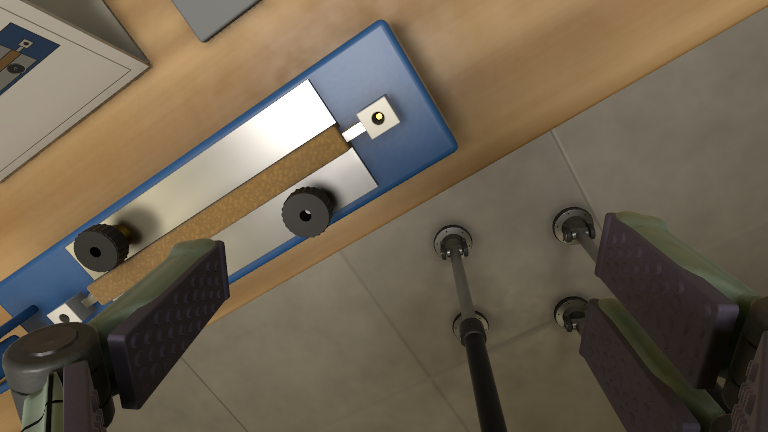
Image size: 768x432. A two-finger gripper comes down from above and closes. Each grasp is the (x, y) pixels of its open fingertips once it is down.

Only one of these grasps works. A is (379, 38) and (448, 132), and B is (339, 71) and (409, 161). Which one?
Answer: B

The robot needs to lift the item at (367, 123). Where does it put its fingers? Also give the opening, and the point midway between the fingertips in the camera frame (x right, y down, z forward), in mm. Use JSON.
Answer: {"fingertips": [[349, 134], [410, 94]], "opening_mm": 41, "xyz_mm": [-3, -56, 261]}

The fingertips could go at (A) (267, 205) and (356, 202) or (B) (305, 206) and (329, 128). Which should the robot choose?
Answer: A

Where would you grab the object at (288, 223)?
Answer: [[275, 182], [349, 224]]

